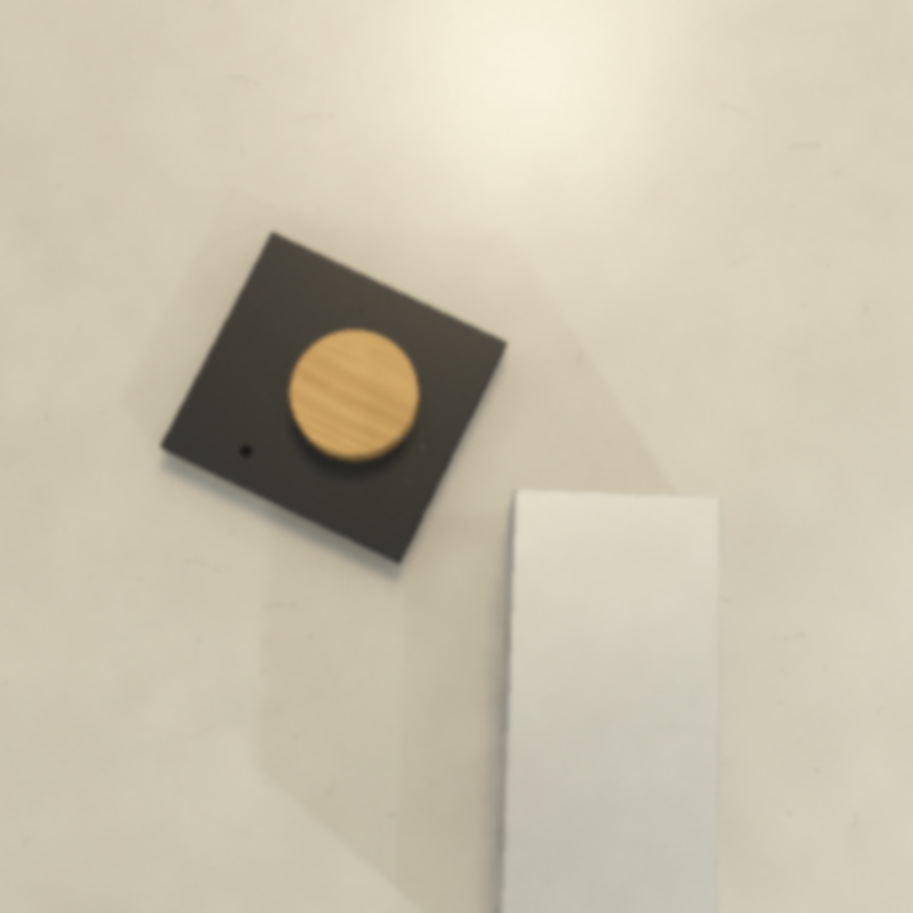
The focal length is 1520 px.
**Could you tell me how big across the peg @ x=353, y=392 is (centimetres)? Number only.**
4.8

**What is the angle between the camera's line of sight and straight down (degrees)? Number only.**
9

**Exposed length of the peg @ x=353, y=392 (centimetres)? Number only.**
1.3

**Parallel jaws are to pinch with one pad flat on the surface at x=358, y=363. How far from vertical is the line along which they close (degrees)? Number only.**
0

